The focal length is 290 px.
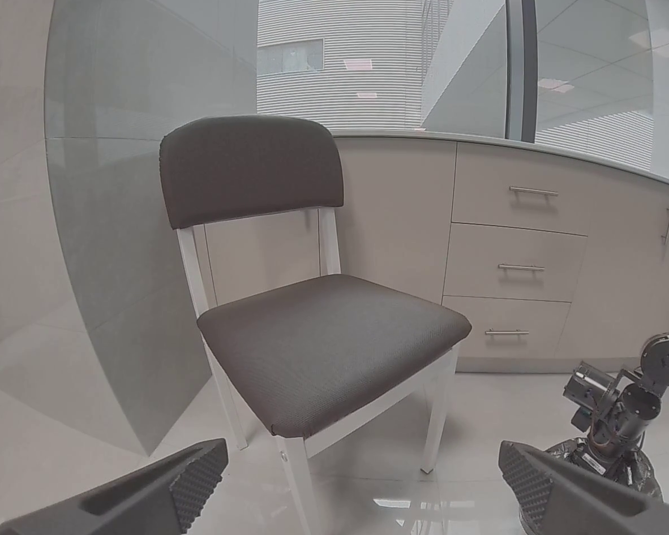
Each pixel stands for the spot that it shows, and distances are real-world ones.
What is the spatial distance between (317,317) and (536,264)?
0.703 m

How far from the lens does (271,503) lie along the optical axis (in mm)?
542

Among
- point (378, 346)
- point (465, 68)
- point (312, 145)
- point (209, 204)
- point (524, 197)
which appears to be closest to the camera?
point (378, 346)

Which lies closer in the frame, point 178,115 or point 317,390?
point 317,390

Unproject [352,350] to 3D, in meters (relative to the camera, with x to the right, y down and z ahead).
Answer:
(0.023, 0.112, 0.385)

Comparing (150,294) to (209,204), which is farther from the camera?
(150,294)

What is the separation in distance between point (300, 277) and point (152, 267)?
0.430 metres

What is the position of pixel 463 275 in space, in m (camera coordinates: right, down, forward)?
(0.383, 0.017, 0.823)

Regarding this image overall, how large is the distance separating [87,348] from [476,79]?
165.4 cm

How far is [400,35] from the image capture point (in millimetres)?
1096

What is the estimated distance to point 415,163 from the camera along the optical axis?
0.760 meters

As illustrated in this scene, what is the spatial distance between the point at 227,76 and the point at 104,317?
97.2 cm

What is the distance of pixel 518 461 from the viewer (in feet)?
0.231

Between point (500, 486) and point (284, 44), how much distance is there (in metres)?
1.828

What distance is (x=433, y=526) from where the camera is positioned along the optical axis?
462 mm

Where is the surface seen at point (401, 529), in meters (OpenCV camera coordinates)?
(0.136, 0.556, 0.465)

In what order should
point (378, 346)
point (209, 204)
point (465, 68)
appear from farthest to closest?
point (465, 68) > point (209, 204) > point (378, 346)

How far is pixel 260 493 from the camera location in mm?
564

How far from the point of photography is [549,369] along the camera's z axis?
36.02 inches

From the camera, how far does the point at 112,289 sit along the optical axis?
596mm

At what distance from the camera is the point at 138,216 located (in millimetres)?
675

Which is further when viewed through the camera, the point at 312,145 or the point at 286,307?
the point at 312,145

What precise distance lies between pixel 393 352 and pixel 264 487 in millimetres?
527
